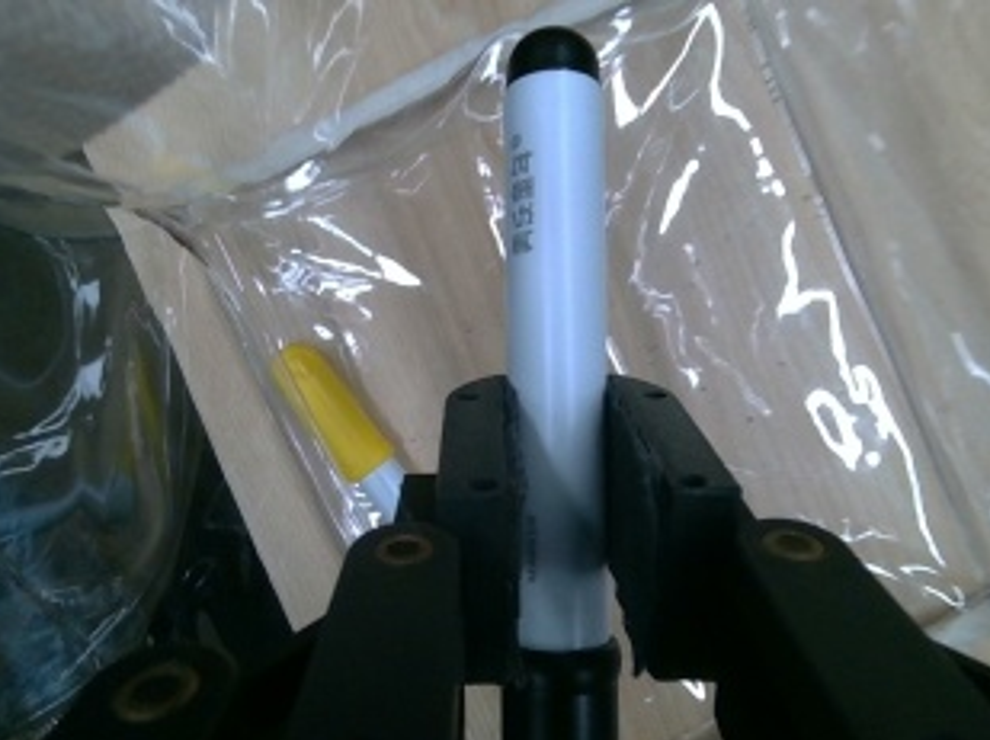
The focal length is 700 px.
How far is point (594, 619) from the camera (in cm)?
9.7
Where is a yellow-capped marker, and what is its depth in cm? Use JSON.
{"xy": [334, 418], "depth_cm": 21.8}
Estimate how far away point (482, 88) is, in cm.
22.2
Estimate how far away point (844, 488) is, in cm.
23.6
